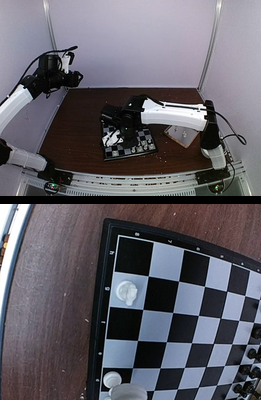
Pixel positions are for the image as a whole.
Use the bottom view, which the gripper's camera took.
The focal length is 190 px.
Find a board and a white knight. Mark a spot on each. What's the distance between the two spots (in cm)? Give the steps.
Board: pixel (190, 328), depth ~ 19.4 cm
White knight: pixel (127, 292), depth ~ 16.3 cm
Gap across the image ~ 7.4 cm
Depth gap = 19.4 - 16.3 = 3.1 cm
Straight-line distance = sqrt(gap across the image**2 + depth gap**2) = sqrt(7.4**2 + 3.1**2) = 8.0 cm
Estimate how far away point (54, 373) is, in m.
0.20
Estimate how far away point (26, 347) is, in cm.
18.2
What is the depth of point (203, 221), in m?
0.17
